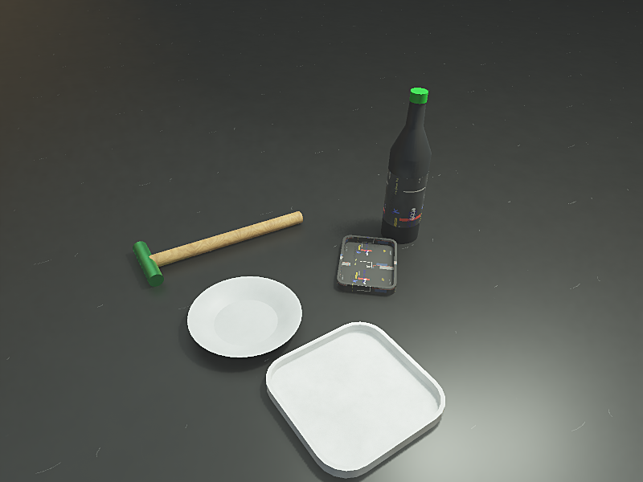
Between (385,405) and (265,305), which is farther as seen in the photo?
(265,305)

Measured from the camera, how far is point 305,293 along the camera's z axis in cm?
90.8

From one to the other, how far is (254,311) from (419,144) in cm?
41.1

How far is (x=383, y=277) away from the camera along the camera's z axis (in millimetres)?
944

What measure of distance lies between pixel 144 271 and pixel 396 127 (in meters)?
0.867

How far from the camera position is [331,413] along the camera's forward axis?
71.0 centimetres

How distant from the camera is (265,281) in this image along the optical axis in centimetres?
89.9

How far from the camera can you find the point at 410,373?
2.519ft

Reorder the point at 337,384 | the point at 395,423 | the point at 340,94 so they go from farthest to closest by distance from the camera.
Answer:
the point at 340,94 > the point at 337,384 > the point at 395,423

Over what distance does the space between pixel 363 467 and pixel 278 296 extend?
13.11 inches

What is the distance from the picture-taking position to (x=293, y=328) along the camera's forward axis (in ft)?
2.665

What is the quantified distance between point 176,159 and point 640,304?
105.6 centimetres

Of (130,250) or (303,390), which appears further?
(130,250)

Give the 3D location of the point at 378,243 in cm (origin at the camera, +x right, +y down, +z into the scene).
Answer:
(11.4, 0.6, 102.3)

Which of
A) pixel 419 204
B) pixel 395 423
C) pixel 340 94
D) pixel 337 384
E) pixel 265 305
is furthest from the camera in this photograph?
pixel 340 94

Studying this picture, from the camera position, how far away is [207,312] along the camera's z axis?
33.50 inches

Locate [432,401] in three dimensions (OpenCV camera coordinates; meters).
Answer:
(0.157, 0.228, 0.730)

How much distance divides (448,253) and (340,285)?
243mm

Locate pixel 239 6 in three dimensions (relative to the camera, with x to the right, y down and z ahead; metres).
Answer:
(-0.418, -1.206, 2.637)

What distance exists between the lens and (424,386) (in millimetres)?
750

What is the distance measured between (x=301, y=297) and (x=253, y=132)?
0.682 metres

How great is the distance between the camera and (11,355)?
0.781m

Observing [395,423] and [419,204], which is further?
[419,204]
